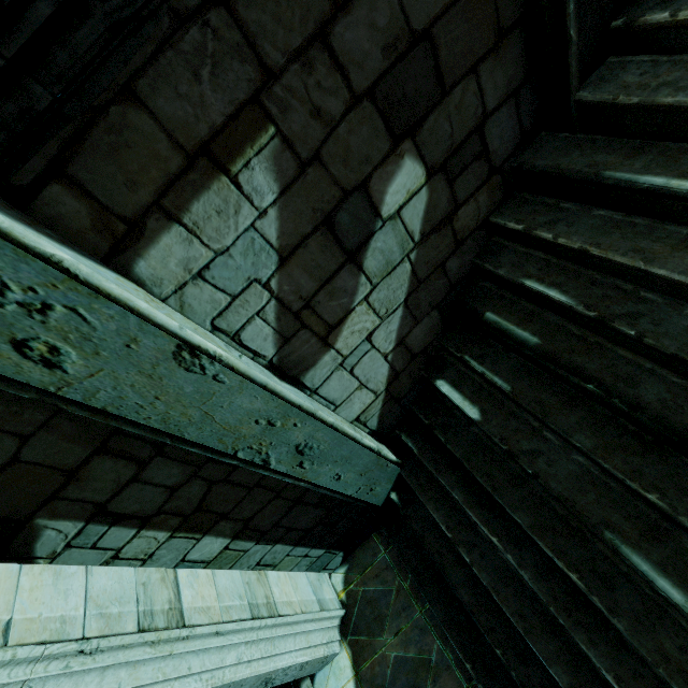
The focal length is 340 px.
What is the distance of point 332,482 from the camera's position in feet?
10.5

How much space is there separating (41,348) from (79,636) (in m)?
1.72

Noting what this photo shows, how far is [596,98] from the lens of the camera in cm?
209

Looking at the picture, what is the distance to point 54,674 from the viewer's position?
5.92 feet

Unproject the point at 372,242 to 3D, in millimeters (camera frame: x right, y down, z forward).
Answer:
(192, -686, 2324)

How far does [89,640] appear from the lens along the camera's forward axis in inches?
76.8

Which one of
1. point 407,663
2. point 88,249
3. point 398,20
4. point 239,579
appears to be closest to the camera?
point 88,249

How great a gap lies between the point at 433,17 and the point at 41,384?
8.58 ft

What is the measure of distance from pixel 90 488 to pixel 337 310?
78.6 inches

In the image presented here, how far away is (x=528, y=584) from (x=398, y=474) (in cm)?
144

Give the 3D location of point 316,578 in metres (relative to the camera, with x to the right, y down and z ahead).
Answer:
(-0.32, 2.76, 4.04)

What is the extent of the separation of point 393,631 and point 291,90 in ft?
15.5

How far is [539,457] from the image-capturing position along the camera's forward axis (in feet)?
8.28

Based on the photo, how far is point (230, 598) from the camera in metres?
2.92

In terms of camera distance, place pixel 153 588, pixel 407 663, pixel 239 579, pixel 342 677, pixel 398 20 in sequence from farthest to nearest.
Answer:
1. pixel 342 677
2. pixel 407 663
3. pixel 239 579
4. pixel 153 588
5. pixel 398 20

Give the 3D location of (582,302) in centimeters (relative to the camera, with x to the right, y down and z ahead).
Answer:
(155, -27, 225)

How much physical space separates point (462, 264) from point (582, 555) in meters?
2.25

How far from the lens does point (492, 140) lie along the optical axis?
2.37 m

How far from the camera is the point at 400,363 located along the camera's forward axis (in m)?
3.19

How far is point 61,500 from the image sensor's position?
7.14 ft

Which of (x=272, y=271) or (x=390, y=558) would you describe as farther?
(x=390, y=558)

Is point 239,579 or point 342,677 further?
point 342,677

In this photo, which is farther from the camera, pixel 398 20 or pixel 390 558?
pixel 390 558
